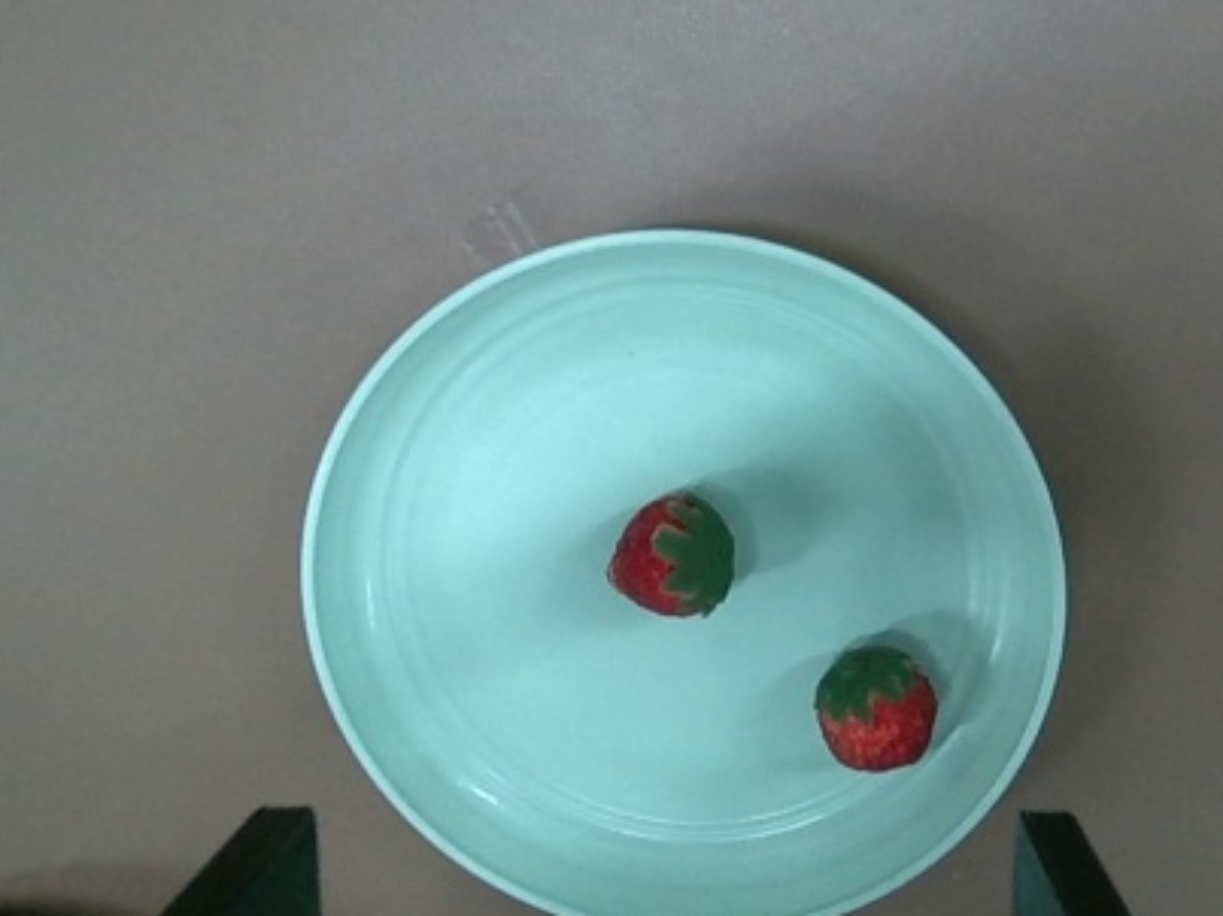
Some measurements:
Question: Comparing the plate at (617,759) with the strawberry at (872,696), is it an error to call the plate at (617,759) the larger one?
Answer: no

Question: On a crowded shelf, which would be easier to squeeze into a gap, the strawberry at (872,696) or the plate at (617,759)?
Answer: the strawberry

